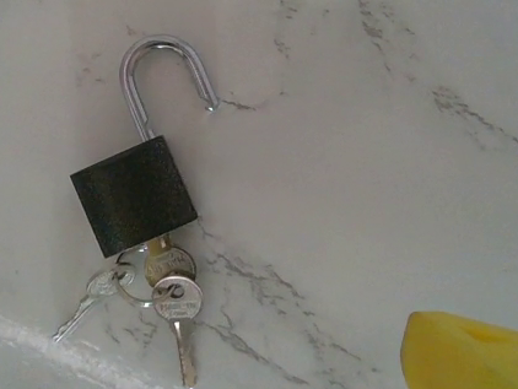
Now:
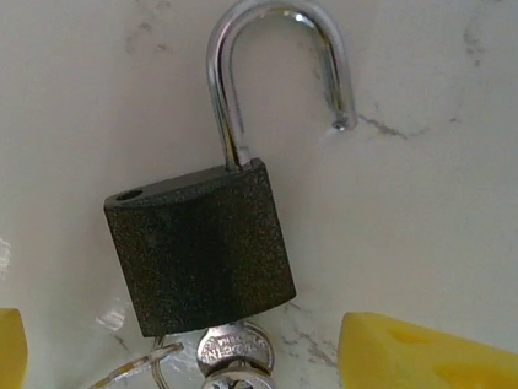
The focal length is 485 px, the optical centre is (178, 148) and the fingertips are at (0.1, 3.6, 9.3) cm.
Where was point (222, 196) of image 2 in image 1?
[136, 156]
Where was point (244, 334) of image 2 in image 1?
[173, 252]
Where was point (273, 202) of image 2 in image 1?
[171, 158]
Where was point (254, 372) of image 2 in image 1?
[183, 277]
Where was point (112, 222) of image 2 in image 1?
[75, 183]
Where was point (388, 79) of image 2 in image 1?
[234, 75]
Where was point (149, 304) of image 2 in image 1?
[104, 233]
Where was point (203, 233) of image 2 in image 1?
[128, 180]
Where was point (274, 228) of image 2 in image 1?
[174, 174]
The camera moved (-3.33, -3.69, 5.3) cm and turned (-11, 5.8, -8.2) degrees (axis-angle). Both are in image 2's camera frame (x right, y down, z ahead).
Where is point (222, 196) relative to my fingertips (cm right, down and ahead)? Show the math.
Same point in image 1: (136, 156)
Lens distortion: small
With the camera's turn undone = (136, 156) rotated by (11, -5.8, 8.2) degrees = (91, 52)
Disparity in y = 52 - 196 = -144 px
Pixels from centre = 52 - 148 = -96 px
Depth = (focal length * move down - pixels from centre * move ahead) / disparity = (485 * (-3.69) - (-96) * 5.3) / (-144) = (-1789.65 - (-508.8)) / (-144) = -1280.85 / (-144) = 8.9 cm
Right of the camera = (x - centre x) * depth / focal length = (222 - 178) * 8.9 / 485 = 0.8 cm
Down from the camera = (y - centre y) * depth / focal length = (196 - 148) * 8.9 / 485 = 0.9 cm
Offset = (right, down, depth) - fingertips = (0.8, 0.9, 8.9) - (0.1, 3.6, 9.3) = (0.7, -2.7, -0.4) cm
If I closed now, would that point be between the fingertips? no
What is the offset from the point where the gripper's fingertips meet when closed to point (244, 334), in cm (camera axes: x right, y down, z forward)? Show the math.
Same point in image 1: (173, 252)
Lens distortion: small
With the camera's turn undone = (173, 252) rotated by (11, -5.8, 8.2) degrees = (116, 153)
Disparity in y = 153 - 334 = -181 px
Pixels from centre = 153 - 148 = 5 px
Depth = (focal length * move down - pixels from centre * move ahead) / disparity = (485 * (-3.69) - 5 * 5.3) / (-181) = (-1789.65 - 26.5) / (-181) = -1816.15 / (-181) = 10.0 cm
Right of the camera = (x - centre x) * depth / focal length = (244 - 178) * 10.0 / 485 = 1.4 cm
Down from the camera = (y - centre y) * depth / focal length = (334 - 148) * 10.0 / 485 = 3.8 cm
Offset = (right, down, depth) - fingertips = (1.4, 3.8, 10.0) - (0.1, 3.6, 9.3) = (1.3, 0.2, 0.7) cm
If I closed now, would that point be between the fingertips? maybe
